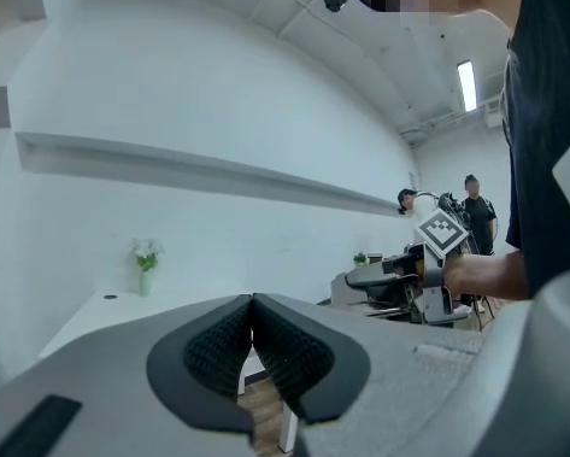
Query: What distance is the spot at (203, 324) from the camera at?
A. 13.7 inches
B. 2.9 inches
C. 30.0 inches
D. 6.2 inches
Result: B.
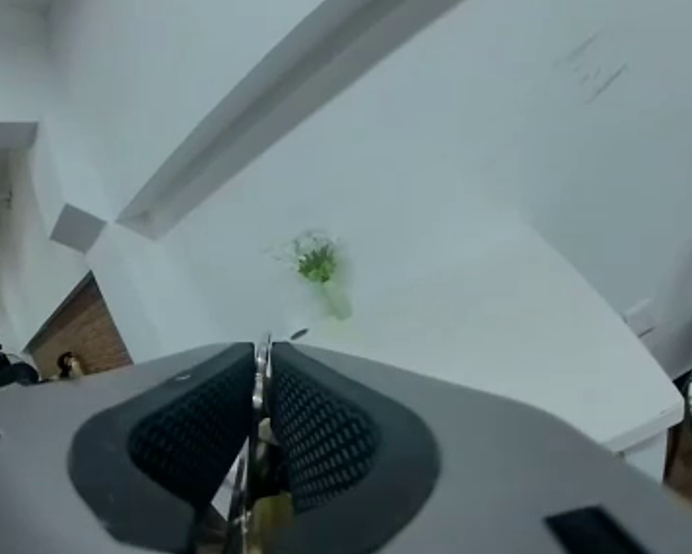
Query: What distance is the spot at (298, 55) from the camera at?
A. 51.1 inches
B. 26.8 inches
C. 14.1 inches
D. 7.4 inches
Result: B.
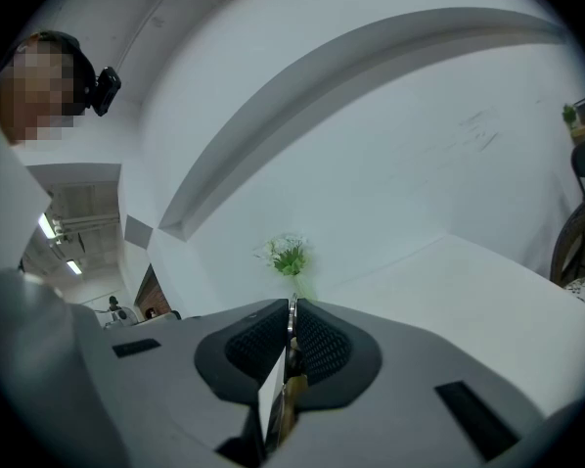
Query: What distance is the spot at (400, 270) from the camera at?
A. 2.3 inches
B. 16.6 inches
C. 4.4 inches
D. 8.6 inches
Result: B.
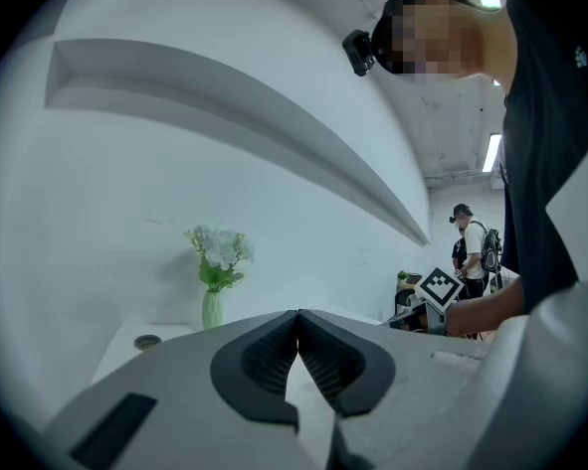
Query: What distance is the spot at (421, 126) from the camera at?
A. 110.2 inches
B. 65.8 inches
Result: B.
